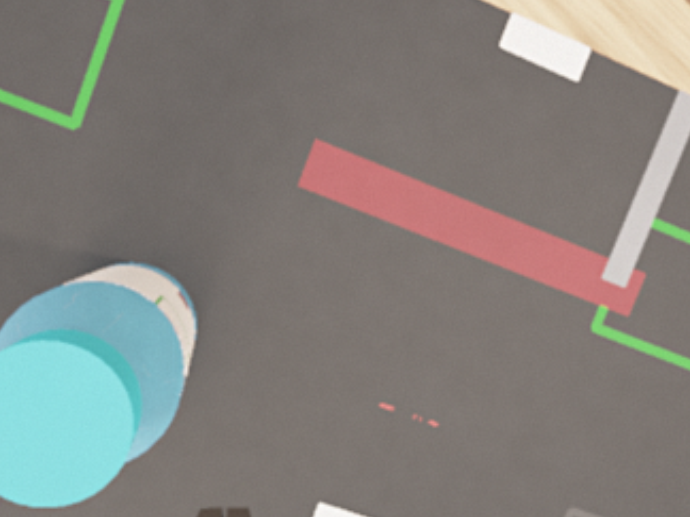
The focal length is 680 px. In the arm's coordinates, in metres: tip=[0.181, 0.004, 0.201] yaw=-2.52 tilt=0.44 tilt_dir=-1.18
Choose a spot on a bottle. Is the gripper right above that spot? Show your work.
Bottle: at (77, 386)
Spot straight below the gripper: (224, 372)
Offset right in the image ≈ -0.026 m
Offset up in the image ≈ 0.024 m, after correcting for the viewing angle (in raw pixels, the point is below the landing spot)
Image right, in the arm's axes = (cos(yaw), sin(yaw)) = (cos(-2.52), sin(-2.52)) = (-0.813, -0.582)
Image up, in the arm's axes = (-sin(yaw), cos(yaw)) = (0.582, -0.813)
Move = offset right × image right + offset up × image up = -0.026 × (-0.813, -0.582) + 0.024 × (0.582, -0.813) = (0.035, -0.004) m
Goal = tip + move = (0.181, 0.004) + (0.035, -0.004) = (0.216, 0.000) m
Length of the move = √(0.035² + (-0.004)²) = 0.035 m
Lined up (within 0.02 m)? 0.035 ≥ 0.02, so no
